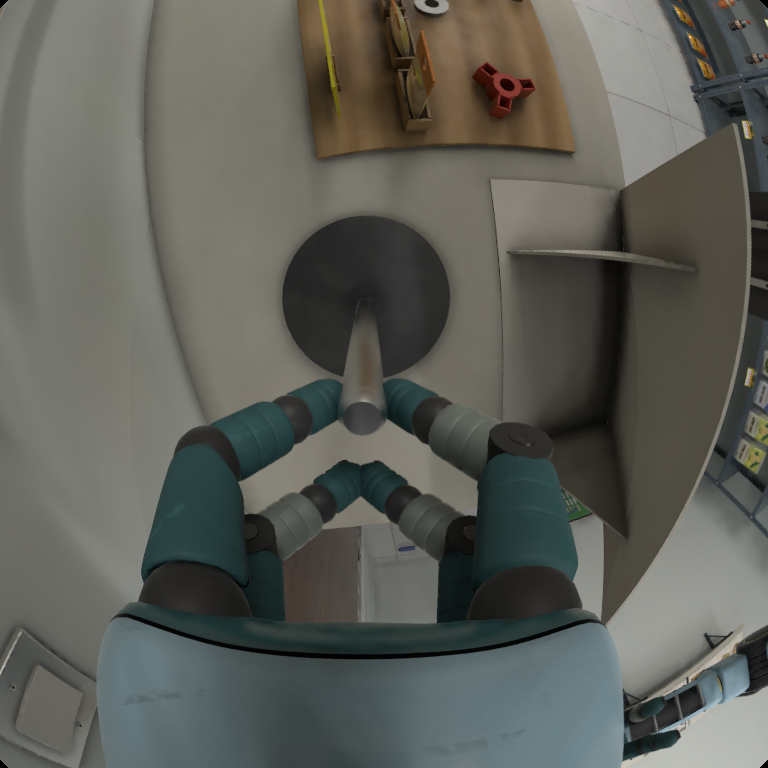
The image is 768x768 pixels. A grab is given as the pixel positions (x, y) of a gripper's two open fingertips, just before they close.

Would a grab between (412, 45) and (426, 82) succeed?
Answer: No

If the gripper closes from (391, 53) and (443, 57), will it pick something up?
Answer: Yes

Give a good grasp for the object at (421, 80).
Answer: [[403, 63], [437, 74]]

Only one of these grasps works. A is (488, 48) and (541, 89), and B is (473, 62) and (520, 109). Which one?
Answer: B

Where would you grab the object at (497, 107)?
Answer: [[469, 66], [524, 108]]

